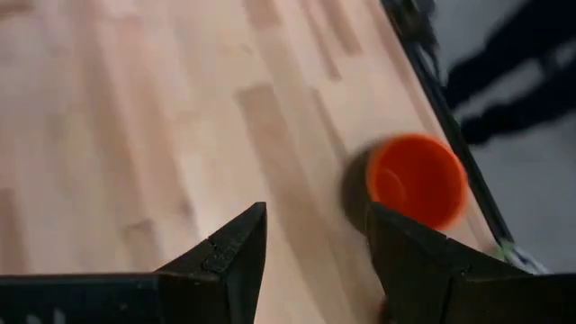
Say how far the spot at (226, 111) is from the orange-inside mug at (416, 180). Report lengths in millimeters. A rough figure will do.
=> 259 millimeters.
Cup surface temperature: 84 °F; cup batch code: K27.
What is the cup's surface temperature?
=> The cup's surface temperature is 84 °F.
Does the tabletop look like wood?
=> Yes, it does
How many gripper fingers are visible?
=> Two fingers
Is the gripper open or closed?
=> The gripper is open.
